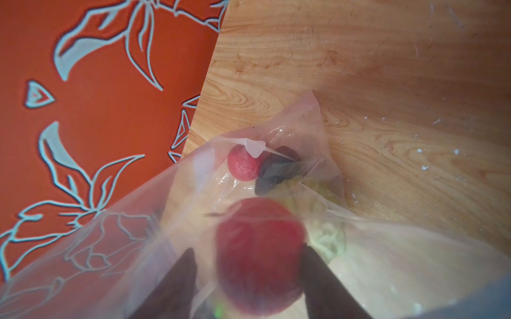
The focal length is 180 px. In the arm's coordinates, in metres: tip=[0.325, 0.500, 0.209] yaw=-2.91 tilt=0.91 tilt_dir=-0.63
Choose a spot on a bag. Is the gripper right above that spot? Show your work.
Bag: pixel (408, 269)
Going straight down, the gripper lands at: (337, 214)
Error right in the image ≈ 0.065 m
Error up in the image ≈ -0.049 m
Image right, in the arm's axes = (cos(yaw), sin(yaw)) = (cos(-2.91), sin(-2.91)) = (-0.973, -0.230)
Image up, in the arm's axes = (-sin(yaw), cos(yaw)) = (0.230, -0.973)
Move = error right × image right + error up × image up = 0.065 × (-0.973, -0.230) + (-0.049) × (0.230, -0.973) = (-0.075, 0.033) m
Target = tip + move = (0.325, 0.500) + (-0.075, 0.033) = (0.250, 0.533) m
Distance to move = √((-0.075)² + 0.033²) = 0.082 m
Lined up (within 0.02 m)? 0.082 ≥ 0.02, so no
